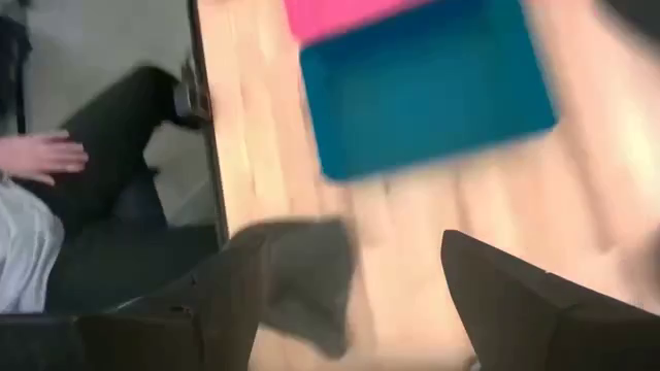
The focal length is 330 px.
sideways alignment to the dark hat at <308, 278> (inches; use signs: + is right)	-1.4
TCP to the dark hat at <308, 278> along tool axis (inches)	11.2
